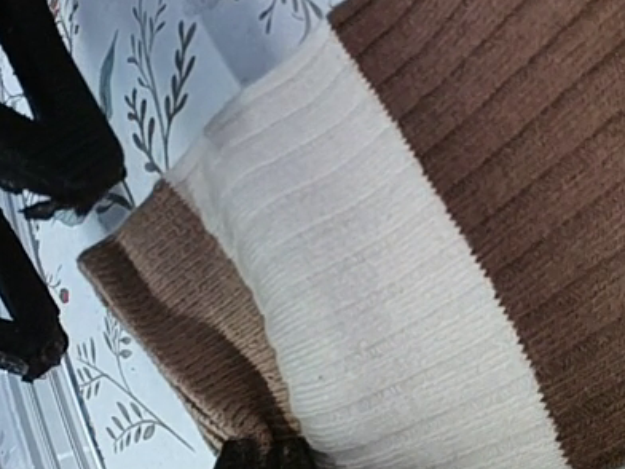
**Question:** Estimate the distance from the camera to the surface at (x=10, y=284). (Unit: cm) Roughly is fine.
**Answer:** Around 12 centimeters.

**Question:** the depth at the surface at (x=490, y=11)? (Unit: cm) Roughly is fine.
**Answer:** Around 7 centimeters.

**Question:** Give me the direct distance from the surface at (x=284, y=461) to the surface at (x=490, y=11). (Unit: cm) Roughly is fine.
**Answer:** Around 8 centimeters.

**Question:** How far into the scene is the surface at (x=204, y=291), counting from the camera? (Unit: cm) Roughly is fine.
**Answer:** Around 10 centimeters.

**Question:** Of the surface at (x=0, y=453) and the surface at (x=284, y=461), which has the smaller depth?
**Answer:** The surface at (x=284, y=461).

**Question:** Depth to the surface at (x=525, y=163), please. (Unit: cm) Roughly is fine.
**Answer:** Around 7 centimeters.

**Question:** depth from camera for the surface at (x=415, y=453)
(Unit: cm) Roughly is fine.
**Answer:** Around 8 centimeters.

